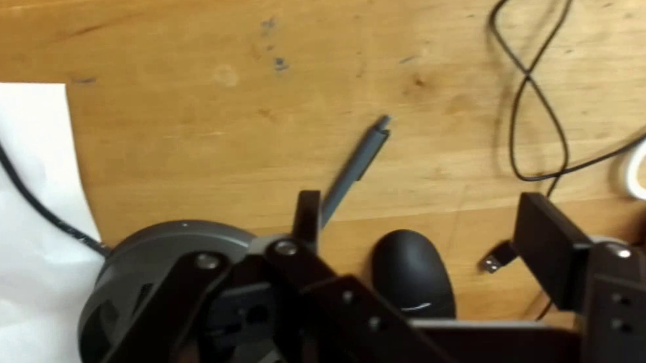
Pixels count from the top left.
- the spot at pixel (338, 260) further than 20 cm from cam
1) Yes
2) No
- 1
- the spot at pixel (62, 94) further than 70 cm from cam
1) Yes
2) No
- 2
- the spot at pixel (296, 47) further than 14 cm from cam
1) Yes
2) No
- 1
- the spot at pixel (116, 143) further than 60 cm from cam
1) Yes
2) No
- 2
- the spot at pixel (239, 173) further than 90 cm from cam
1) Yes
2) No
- 2
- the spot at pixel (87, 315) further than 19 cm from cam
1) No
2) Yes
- 2
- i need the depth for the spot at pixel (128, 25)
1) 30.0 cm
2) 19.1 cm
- 1
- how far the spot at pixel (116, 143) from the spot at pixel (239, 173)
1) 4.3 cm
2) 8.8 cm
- 2
